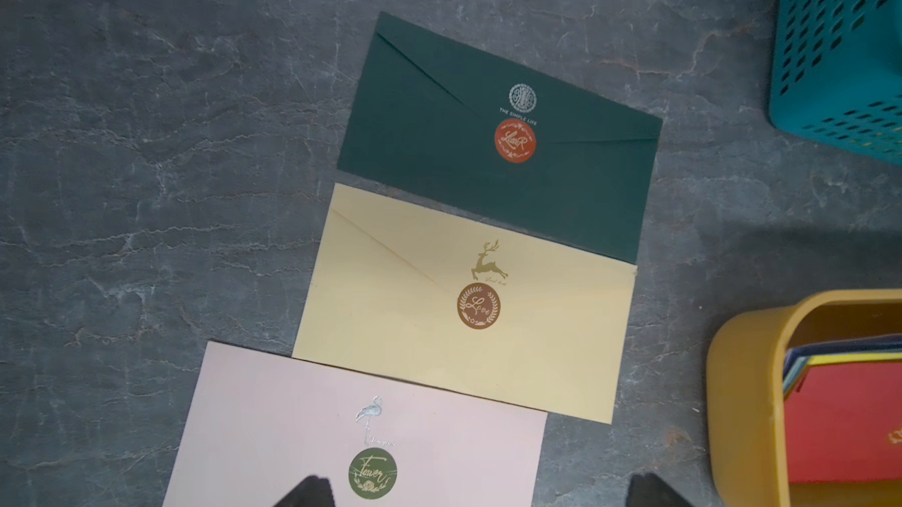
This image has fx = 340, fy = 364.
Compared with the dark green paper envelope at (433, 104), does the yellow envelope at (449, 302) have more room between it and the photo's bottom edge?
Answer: No.
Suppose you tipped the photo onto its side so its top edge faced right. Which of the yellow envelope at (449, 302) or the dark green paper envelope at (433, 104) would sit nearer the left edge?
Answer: The yellow envelope.
